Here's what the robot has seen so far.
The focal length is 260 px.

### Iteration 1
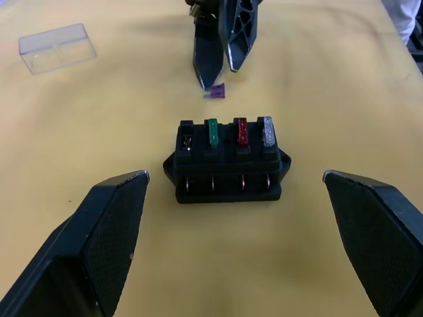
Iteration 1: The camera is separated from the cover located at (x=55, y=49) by 9.9 in.

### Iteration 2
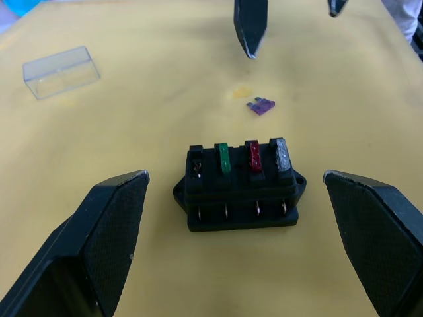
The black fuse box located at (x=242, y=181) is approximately 1.8 in in width.
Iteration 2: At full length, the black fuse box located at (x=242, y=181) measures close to 3.3 in.
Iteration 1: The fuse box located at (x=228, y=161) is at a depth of 5.7 in.
